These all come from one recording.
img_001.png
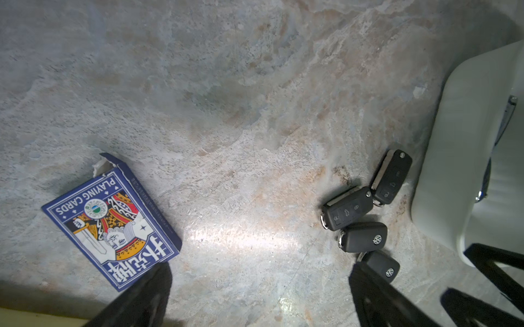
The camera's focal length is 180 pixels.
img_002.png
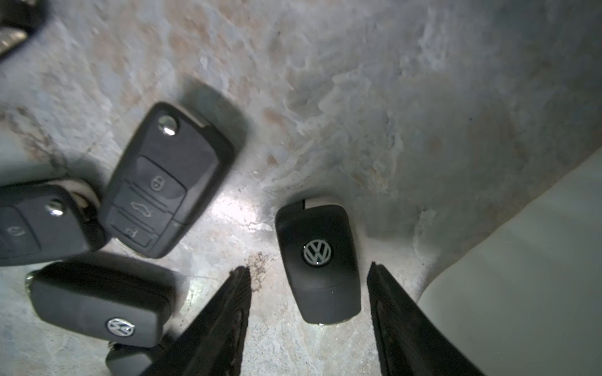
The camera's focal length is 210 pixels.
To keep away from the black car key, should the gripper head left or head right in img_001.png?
Left
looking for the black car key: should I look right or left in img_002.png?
Left
